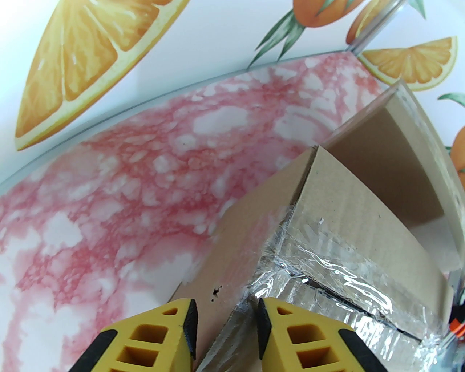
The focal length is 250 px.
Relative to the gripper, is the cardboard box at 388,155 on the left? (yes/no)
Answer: No
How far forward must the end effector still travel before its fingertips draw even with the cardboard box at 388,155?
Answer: About 5in
